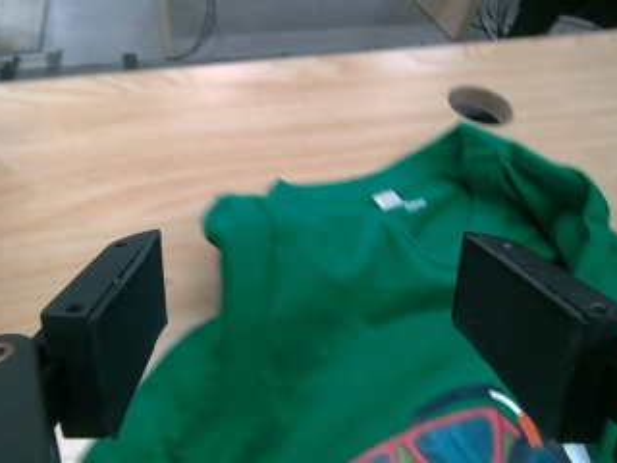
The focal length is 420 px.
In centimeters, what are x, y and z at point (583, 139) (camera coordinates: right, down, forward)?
(19.9, -6.7, 32.0)

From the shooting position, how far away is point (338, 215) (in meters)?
0.230

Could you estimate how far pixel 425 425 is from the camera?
0.582 ft

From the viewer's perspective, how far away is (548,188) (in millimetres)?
241

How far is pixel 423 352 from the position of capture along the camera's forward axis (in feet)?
0.650

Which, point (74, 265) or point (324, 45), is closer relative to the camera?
point (74, 265)

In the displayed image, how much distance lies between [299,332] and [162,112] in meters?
0.184

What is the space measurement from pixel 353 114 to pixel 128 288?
0.850 ft

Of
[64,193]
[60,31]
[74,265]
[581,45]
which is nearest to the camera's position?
[74,265]

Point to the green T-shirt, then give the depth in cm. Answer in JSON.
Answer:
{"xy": [328, 326], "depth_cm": 19.6}

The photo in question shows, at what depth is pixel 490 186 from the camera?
10.19 inches

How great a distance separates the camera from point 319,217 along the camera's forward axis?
0.226 m

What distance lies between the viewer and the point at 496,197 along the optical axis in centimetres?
25.9

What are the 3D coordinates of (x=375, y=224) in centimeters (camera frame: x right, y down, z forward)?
(3.5, -0.4, 22.9)

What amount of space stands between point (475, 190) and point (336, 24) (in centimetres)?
164.8

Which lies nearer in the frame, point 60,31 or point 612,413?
point 612,413

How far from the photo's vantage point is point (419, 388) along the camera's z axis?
187mm

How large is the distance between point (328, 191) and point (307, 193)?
0.52 inches
